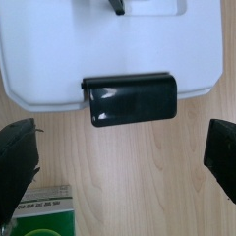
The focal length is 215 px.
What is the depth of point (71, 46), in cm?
15.0
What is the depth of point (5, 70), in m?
0.149
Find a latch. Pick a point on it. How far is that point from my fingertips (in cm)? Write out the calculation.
Where the fingertips would meet: at (120, 130), depth: about 11.2 cm
Latch: at (132, 98), depth: about 15.2 cm
Forward = object depth - fingertip depth = 15.2 - 11.2 = 4.0 cm
Right of the fingertips: about 1.1 cm
Down from the fingertips: about -2.0 cm
Total distance = sqrt(forward^2 + right^2 + down^2) = sqrt(4.0^2 + 1.1^2 + (-2.0)^2) = 4.6 cm
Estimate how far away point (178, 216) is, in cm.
33.7
